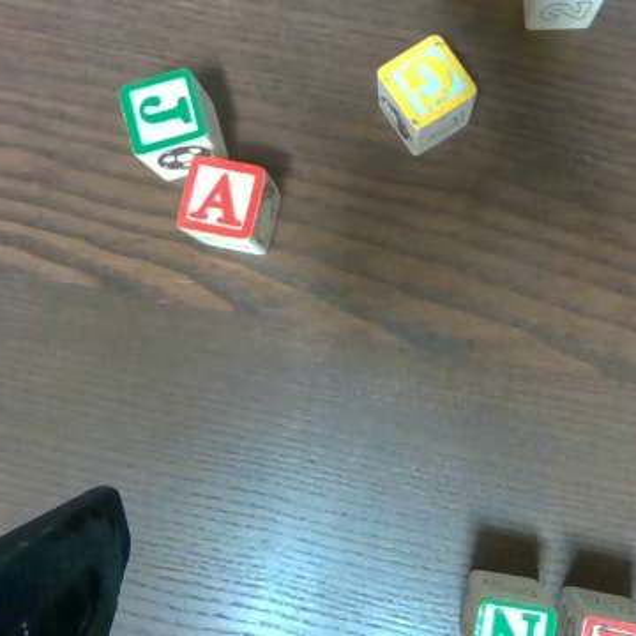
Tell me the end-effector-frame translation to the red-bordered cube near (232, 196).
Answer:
Left by 6.5 cm; up by 1.7 cm; forward by 15.0 cm.
